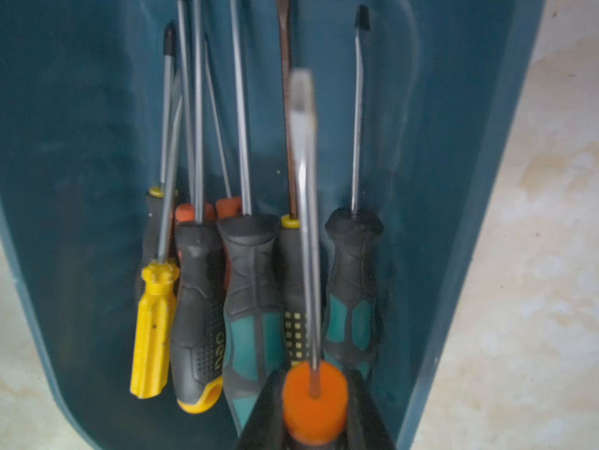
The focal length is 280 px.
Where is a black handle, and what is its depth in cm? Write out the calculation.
Location: (197, 328)
Edges: (196, 412), (201, 225)
Apparent span = √((201 - 196)² + (412 - 225)²) = 187 px
Physical span ≈ 8.7 cm
Depth = focal length · physical span / apparent span = 280 · 8.7 / 187 = 13.0 cm
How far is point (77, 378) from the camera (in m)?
0.138
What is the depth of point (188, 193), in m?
0.147
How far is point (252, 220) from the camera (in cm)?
12.6
